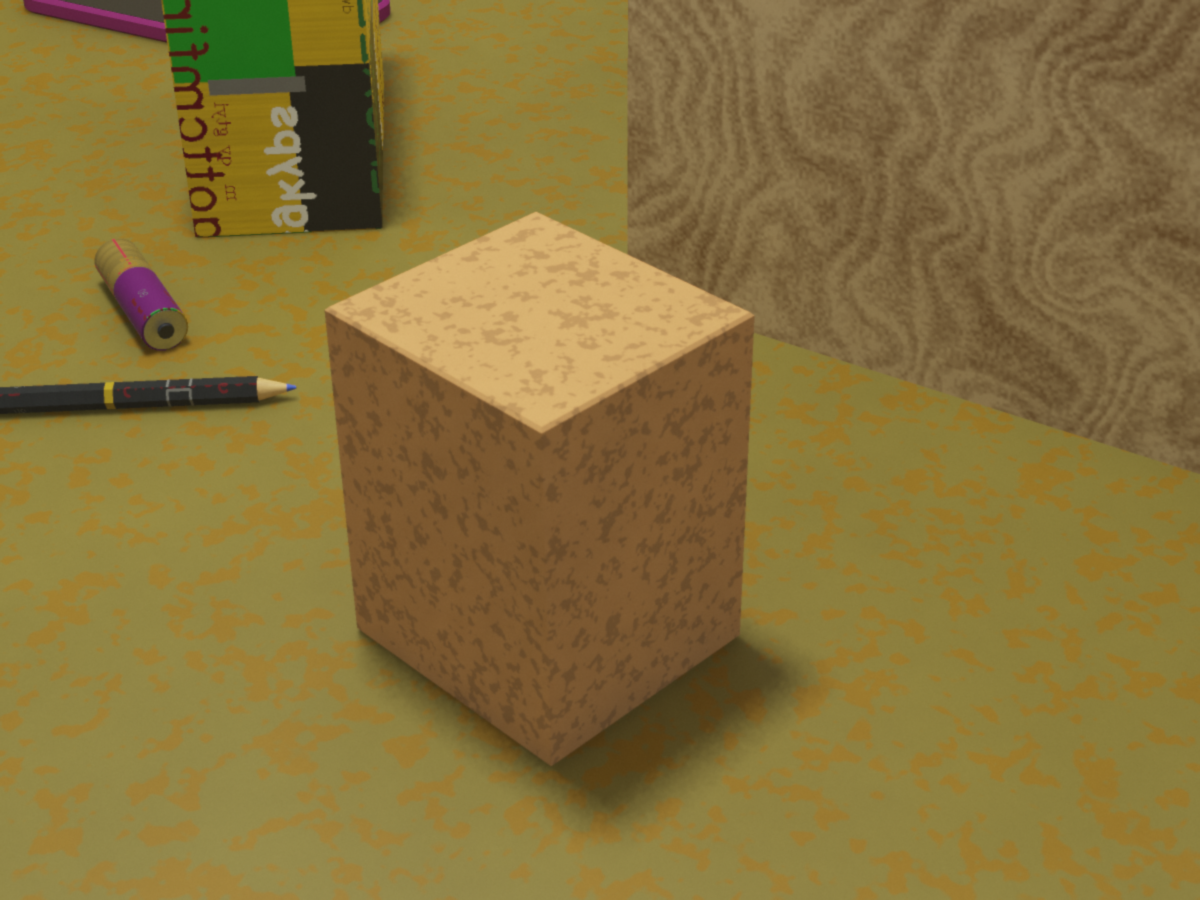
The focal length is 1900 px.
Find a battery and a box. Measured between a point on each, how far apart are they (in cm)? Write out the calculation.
Battery: pixel (141, 294), depth ≈ 56.9 cm
Box: pixel (544, 475), depth ≈ 37.8 cm
Offset across the image ≈ 13.6 cm
Depth offset = 56.9 − 37.8 = 19.1 cm
Straight-line distance = √(offset across the image² + depth offset²) = √(13.6² + 19.1²) = 23.4 cm
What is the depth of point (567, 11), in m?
0.79
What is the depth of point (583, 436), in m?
0.38
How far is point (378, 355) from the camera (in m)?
0.40
